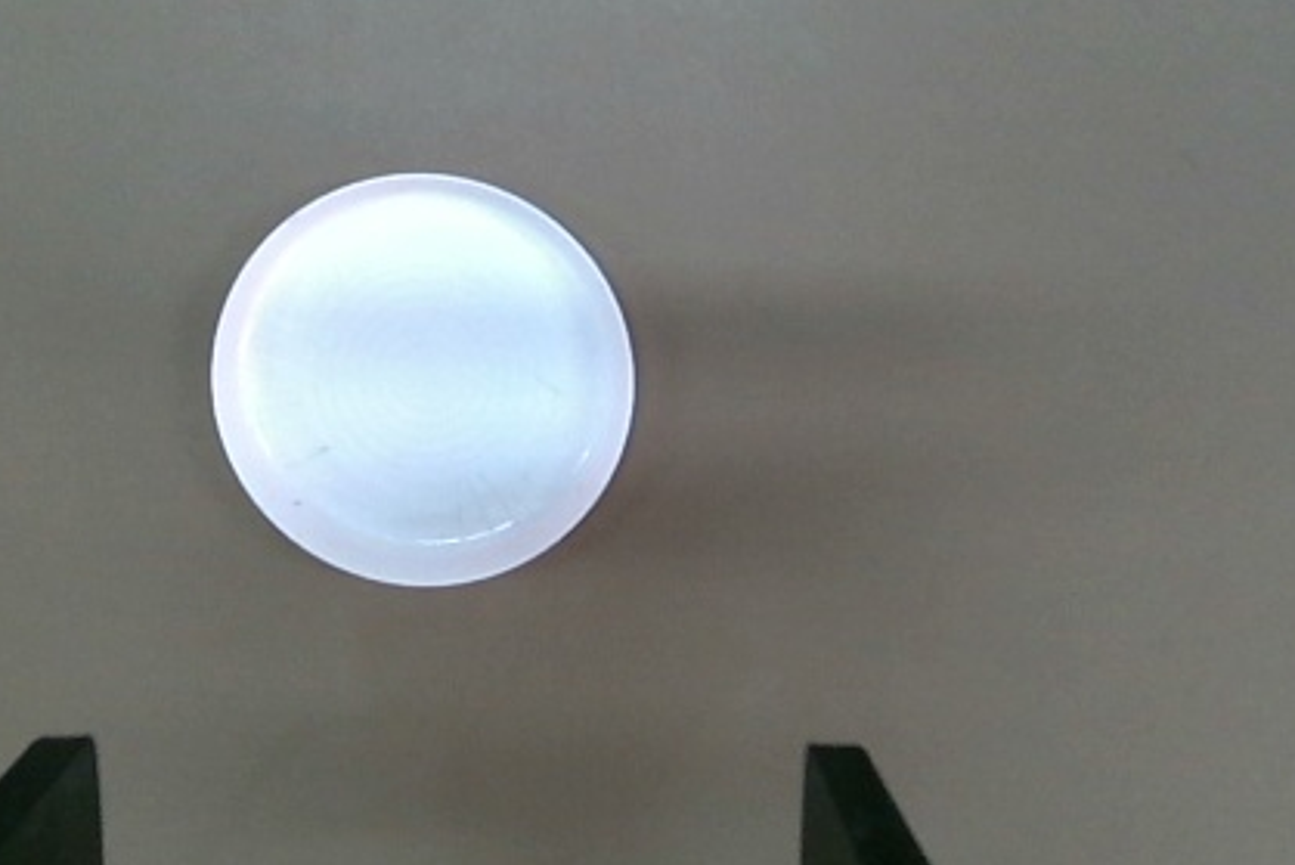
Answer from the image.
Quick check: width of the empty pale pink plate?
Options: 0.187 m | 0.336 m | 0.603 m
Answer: 0.187 m
